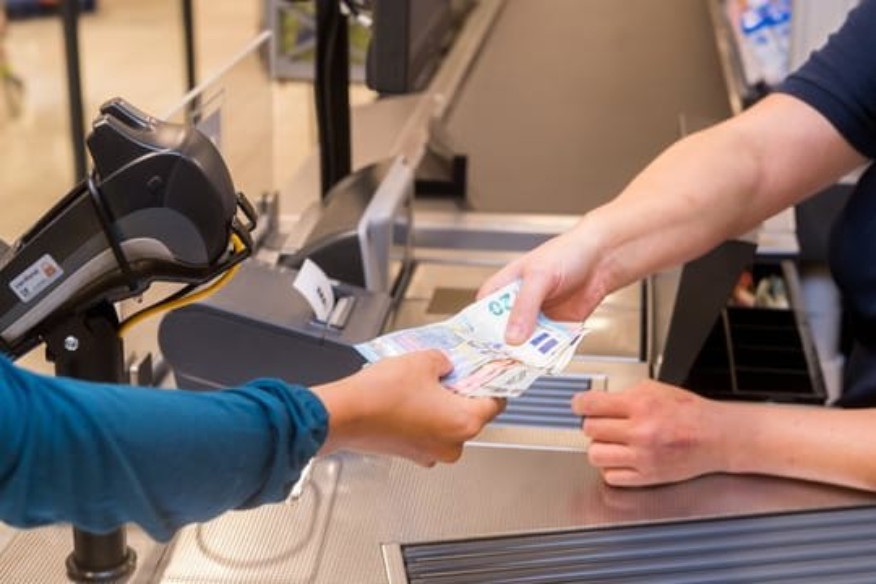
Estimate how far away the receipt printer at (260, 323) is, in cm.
155.3
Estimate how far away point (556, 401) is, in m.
1.694
